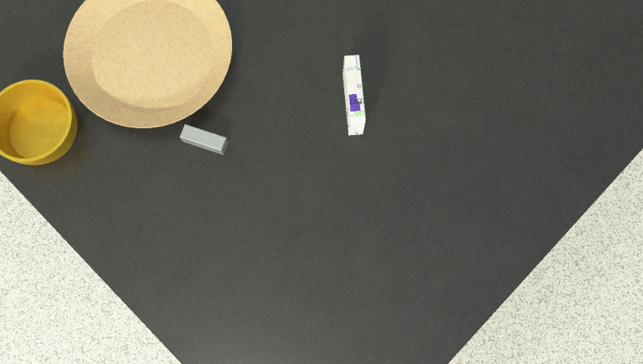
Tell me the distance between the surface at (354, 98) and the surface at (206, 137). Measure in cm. 22.4
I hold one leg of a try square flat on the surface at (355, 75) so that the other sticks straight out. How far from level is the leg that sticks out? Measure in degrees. 90
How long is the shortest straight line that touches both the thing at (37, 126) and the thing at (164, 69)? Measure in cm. 1.3
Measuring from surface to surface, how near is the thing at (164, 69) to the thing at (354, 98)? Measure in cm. 16.9
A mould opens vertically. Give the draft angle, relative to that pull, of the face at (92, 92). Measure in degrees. 48
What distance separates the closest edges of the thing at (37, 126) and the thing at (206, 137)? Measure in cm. 15.2
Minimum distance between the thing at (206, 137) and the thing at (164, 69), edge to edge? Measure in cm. 0.9
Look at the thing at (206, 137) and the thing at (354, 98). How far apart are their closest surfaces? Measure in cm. 18.0
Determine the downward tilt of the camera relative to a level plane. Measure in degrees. 77
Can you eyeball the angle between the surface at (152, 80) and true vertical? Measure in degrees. 90
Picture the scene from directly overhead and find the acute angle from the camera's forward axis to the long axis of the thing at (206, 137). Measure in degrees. 71
